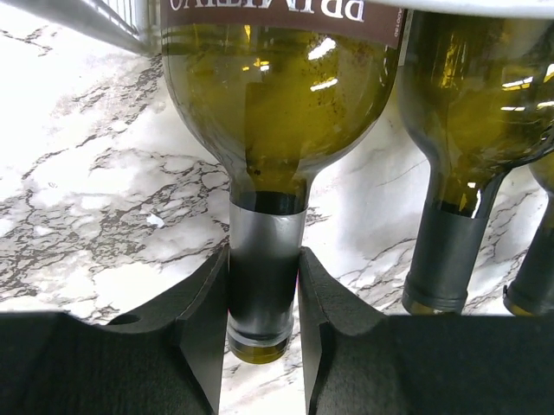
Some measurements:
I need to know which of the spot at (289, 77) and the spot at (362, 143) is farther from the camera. The spot at (362, 143) lies farther out.
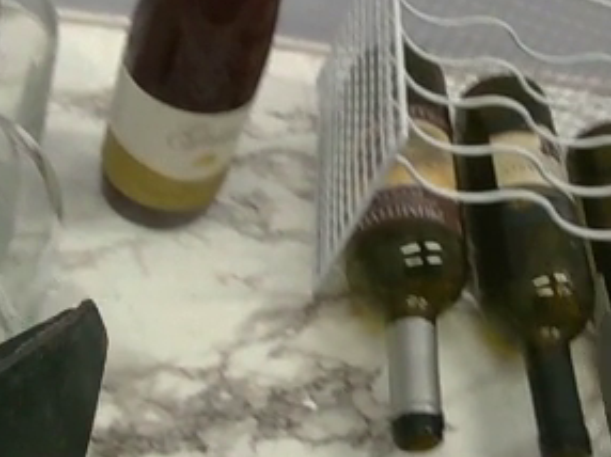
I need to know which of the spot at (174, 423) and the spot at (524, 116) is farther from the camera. The spot at (524, 116) lies farther out.
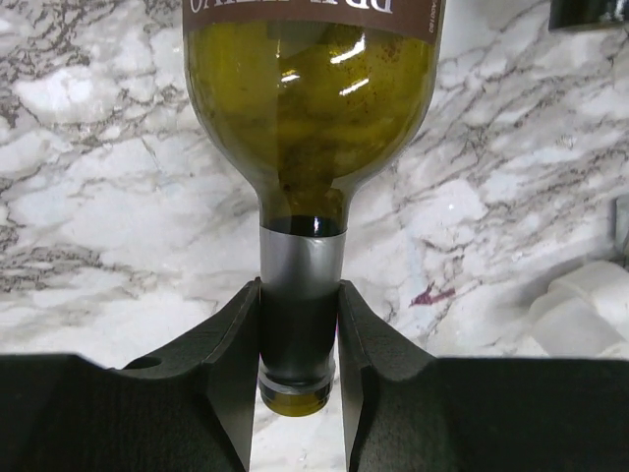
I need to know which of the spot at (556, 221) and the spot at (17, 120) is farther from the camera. The spot at (556, 221) lies farther out.
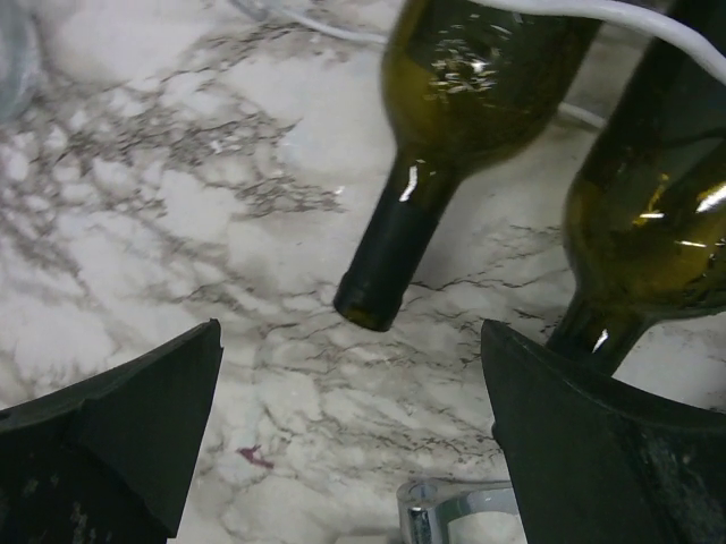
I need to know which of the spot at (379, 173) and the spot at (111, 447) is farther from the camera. The spot at (379, 173) lies farther out.
